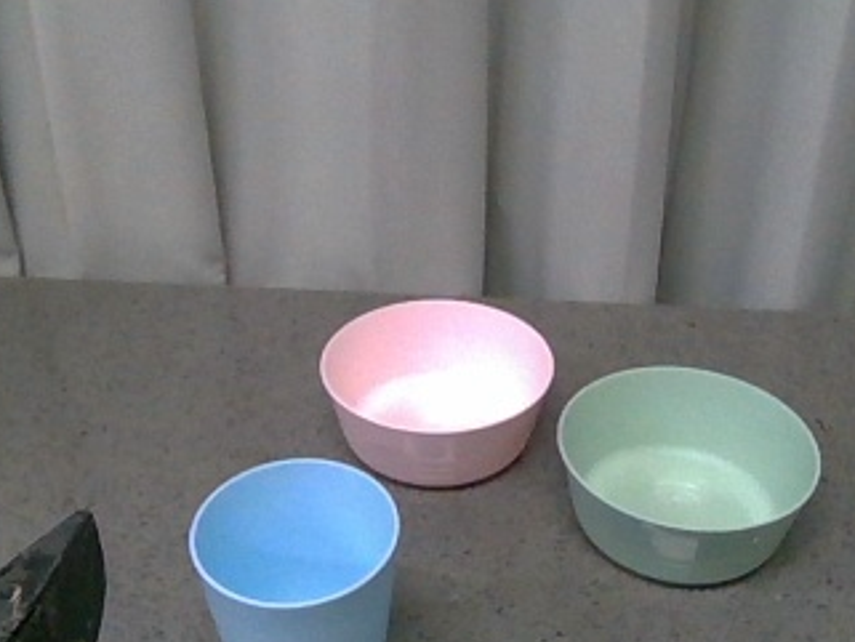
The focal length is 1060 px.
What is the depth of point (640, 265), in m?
0.694
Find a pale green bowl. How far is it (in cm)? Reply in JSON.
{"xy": [691, 464], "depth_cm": 54.3}
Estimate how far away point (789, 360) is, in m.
0.640
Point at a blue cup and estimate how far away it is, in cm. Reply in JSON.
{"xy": [296, 542], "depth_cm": 44.2}
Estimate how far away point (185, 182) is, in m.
0.685
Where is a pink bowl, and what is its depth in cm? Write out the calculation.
Position in the image: (438, 382)
Edge pixels: (328, 392), (544, 392)
Apparent size = 544 − 328 = 216 px
Physical size ≈ 11.5 cm
Distance from the camera = focal length × physical size ÷ apparent size = 1060 × 11.5 ÷ 216 = 56.4 cm
